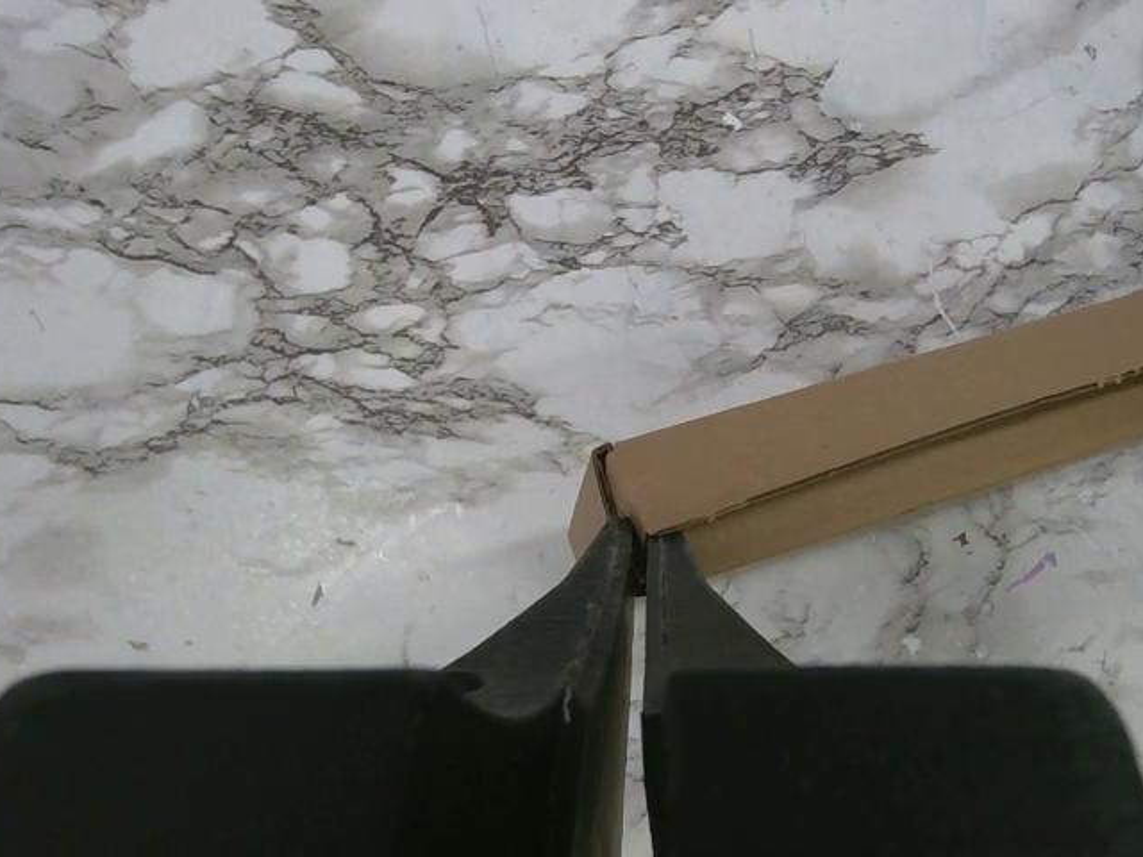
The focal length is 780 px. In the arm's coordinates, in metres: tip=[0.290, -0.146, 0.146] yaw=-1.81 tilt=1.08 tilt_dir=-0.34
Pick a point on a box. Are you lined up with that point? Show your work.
Box: pixel (799, 468)
Spot straight below the gripper: (585, 563)
Error right in the image ≈ 0.031 m
Error up in the image ≈ 0.015 m
Image right, in the arm's axes = (cos(yaw), sin(yaw)) = (cos(-1.81), sin(-1.81)) = (-0.237, -0.972)
Image up, in the arm's axes = (-sin(yaw), cos(yaw)) = (0.972, -0.237)
Move = error right × image right + error up × image up = 0.031 × (-0.237, -0.972) + 0.015 × (0.972, -0.237) = (0.007, -0.034) m
New position = tip + move = (0.290, -0.146) + (0.007, -0.034) = (0.297, -0.180) m
Length of the move = √(0.007² + (-0.034)²) = 0.035 m
Lined up (within 0.02 m)? 0.035 ≥ 0.02, so no
